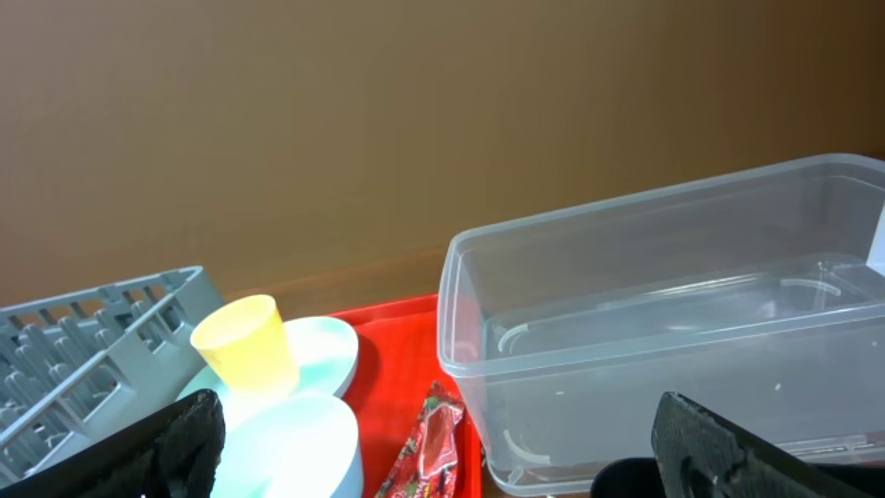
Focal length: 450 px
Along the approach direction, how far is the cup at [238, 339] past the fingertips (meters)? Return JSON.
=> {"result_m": 0.226}
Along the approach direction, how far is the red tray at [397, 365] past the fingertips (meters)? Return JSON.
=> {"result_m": 0.263}
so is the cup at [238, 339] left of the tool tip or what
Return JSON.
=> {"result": true}
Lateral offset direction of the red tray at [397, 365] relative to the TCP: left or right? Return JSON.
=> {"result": "left"}
